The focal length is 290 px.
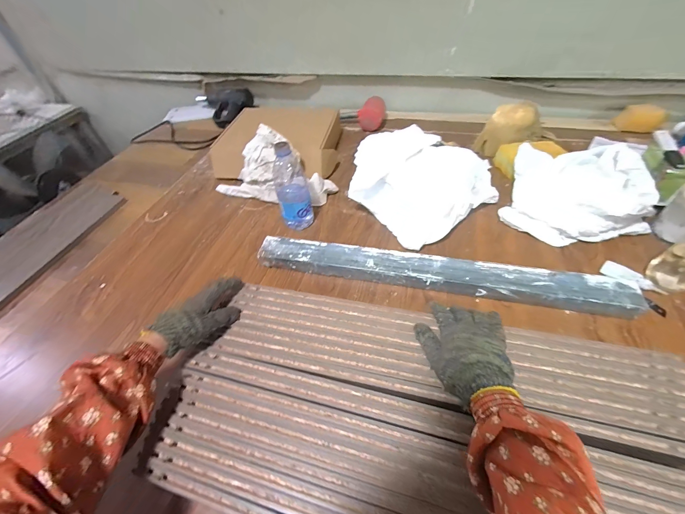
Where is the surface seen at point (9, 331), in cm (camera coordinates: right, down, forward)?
(-62.6, 14.0, 54.5)

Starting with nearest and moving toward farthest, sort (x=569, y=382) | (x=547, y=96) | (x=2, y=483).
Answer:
(x=2, y=483)
(x=569, y=382)
(x=547, y=96)

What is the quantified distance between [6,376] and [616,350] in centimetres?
95.0

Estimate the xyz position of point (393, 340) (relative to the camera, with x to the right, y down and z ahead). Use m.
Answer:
(0.076, 0.125, 0.435)

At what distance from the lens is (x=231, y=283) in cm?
48.3

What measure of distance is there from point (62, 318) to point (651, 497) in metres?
0.903

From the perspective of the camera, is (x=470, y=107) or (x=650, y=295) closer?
(x=650, y=295)

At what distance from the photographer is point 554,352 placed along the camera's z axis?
40.4cm

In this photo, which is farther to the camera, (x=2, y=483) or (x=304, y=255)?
(x=304, y=255)

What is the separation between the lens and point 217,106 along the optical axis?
1145 millimetres

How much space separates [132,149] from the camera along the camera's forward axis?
103.2 cm

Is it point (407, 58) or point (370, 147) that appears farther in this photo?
point (407, 58)

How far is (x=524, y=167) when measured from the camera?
680mm

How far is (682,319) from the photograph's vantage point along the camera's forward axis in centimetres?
47.4

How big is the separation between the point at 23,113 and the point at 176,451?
2084 mm

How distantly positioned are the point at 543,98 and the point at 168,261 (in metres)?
1.238

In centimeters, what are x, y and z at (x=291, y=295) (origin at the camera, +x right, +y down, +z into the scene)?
(-8.9, 6.6, 50.4)

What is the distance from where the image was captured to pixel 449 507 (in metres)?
0.304

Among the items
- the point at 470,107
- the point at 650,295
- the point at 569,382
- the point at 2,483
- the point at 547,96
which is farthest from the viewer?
the point at 470,107

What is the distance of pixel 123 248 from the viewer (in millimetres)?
675

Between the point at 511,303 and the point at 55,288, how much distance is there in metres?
0.911

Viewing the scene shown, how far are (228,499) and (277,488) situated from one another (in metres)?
0.056

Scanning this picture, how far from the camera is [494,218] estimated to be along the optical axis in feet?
2.147
